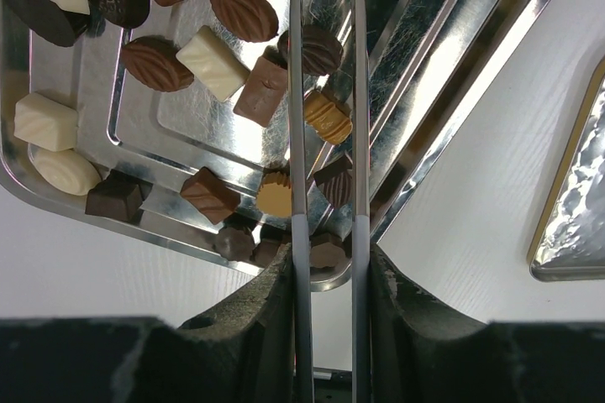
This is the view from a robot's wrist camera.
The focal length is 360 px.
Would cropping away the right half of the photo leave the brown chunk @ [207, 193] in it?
yes
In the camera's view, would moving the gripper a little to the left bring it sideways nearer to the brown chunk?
yes
